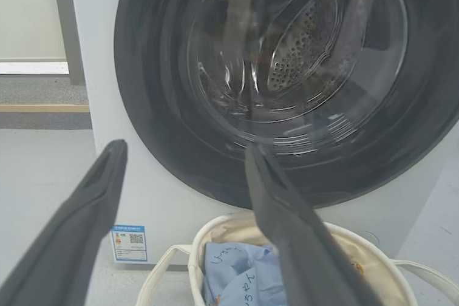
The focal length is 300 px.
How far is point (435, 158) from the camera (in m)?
0.500
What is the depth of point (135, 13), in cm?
37.3
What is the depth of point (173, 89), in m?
0.445
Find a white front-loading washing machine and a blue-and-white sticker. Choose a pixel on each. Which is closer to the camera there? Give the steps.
White front-loading washing machine: at (291, 27), depth ≈ 43.6 cm
Blue-and-white sticker: at (129, 240), depth ≈ 60.2 cm
Depths: 43.6 < 60.2
Answer: white front-loading washing machine
